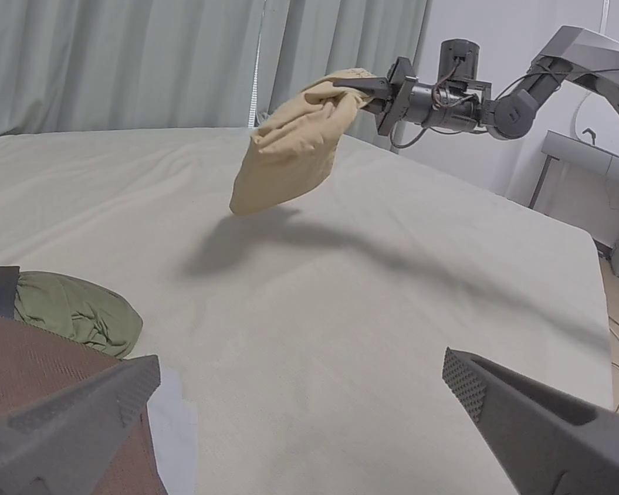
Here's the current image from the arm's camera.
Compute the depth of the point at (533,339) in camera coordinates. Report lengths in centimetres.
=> 39.5
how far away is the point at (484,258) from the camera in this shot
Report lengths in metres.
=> 0.591
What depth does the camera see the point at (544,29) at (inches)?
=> 57.1
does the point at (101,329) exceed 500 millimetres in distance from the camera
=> no
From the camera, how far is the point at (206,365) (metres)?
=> 0.282
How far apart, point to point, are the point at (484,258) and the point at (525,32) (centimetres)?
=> 208.1
